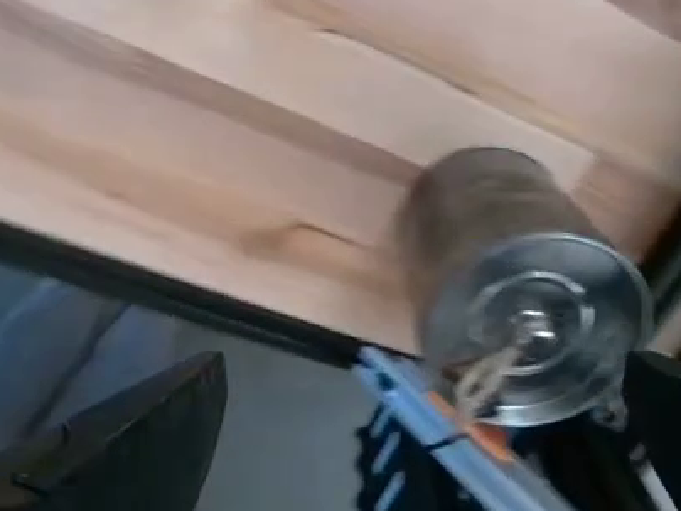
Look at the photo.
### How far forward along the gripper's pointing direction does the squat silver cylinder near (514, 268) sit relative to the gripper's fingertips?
Around 6 centimeters.

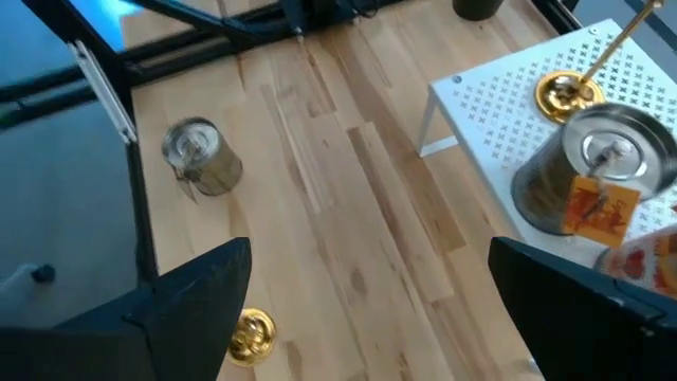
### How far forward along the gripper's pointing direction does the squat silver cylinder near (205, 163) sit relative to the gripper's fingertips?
Around 33 centimeters.

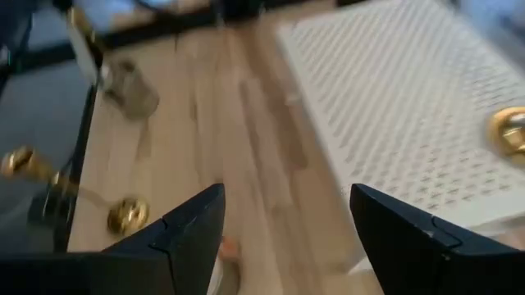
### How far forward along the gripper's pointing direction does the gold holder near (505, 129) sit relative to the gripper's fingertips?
Around 14 centimeters.

